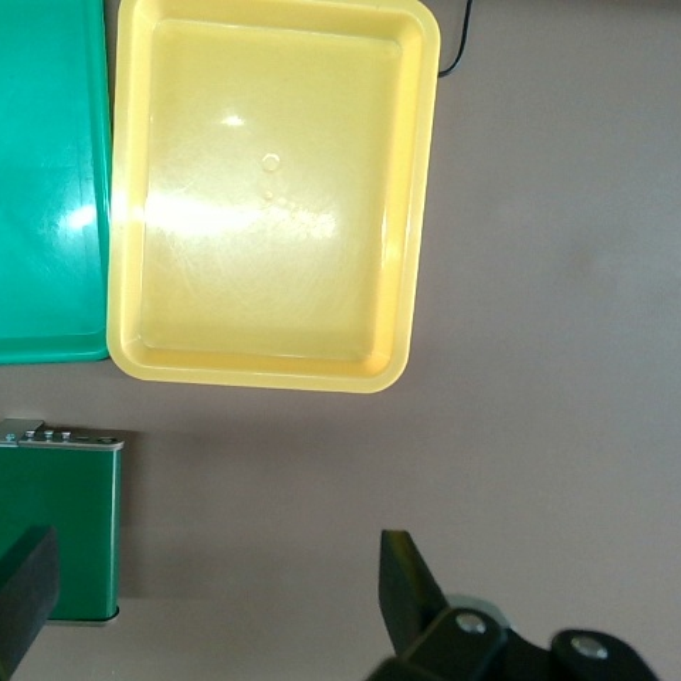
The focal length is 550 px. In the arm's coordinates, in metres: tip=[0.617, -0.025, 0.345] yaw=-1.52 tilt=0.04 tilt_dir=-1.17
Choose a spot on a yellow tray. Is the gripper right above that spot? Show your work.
Yellow tray: pixel (274, 119)
Spot straight below the gripper: (229, 374)
Offset right in the picture ≈ 0.043 m
Offset up in the picture ≈ 0.222 m
Picture right, in the arm's axes = (cos(yaw), sin(yaw)) = (cos(-1.52), sin(-1.52)) = (0.051, -0.999)
Picture up, in the arm's axes = (-sin(yaw), cos(yaw)) = (0.999, 0.051)
Move = offset right × picture right + offset up × picture up = 0.043 × (0.051, -0.999) + 0.222 × (0.999, 0.051) = (0.224, -0.032) m
Target = tip + move = (0.617, -0.025) + (0.224, -0.032) = (0.841, -0.057) m
Length of the move = √(0.224² + (-0.032)²) = 0.226 m
Lined up (within 0.02 m)? 0.226 ≥ 0.02, so no
